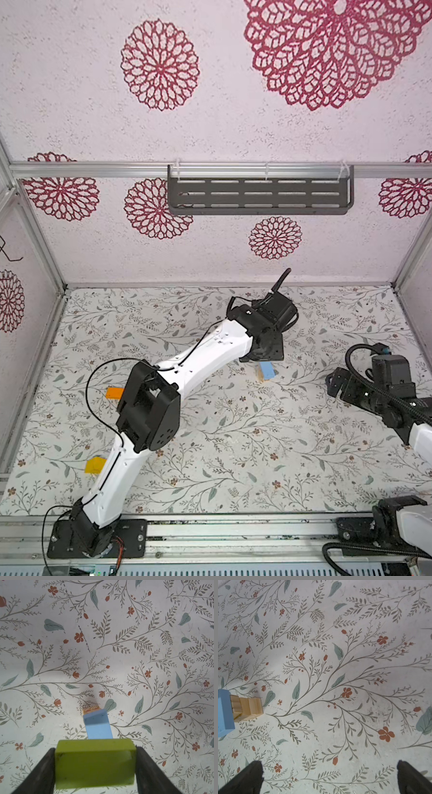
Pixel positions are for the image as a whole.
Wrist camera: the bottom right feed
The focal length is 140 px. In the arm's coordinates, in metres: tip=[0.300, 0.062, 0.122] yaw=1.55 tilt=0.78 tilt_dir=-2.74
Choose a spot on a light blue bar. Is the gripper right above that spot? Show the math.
Light blue bar: pixel (221, 713)
Where the gripper would land: (358, 746)
Offset right in the image ≈ -0.178 m
Offset up in the image ≈ 0.044 m
Image right, in the arm's axes = (cos(yaw), sin(yaw)) = (cos(1.55), sin(1.55)) = (0.021, 1.000)
Image up, in the arm's axes = (-sin(yaw), cos(yaw)) = (-1.000, 0.021)
Move = offset right × image right + offset up × image up = -0.178 × (0.021, 1.000) + 0.044 × (-1.000, 0.021) = (-0.048, -0.177) m
Goal = tip + move = (0.300, 0.062) + (-0.048, -0.177) = (0.252, -0.115) m
Distance to move = √((-0.048)² + (-0.177)²) = 0.183 m
Lined up (within 0.02 m)? 0.183 ≥ 0.02, so no
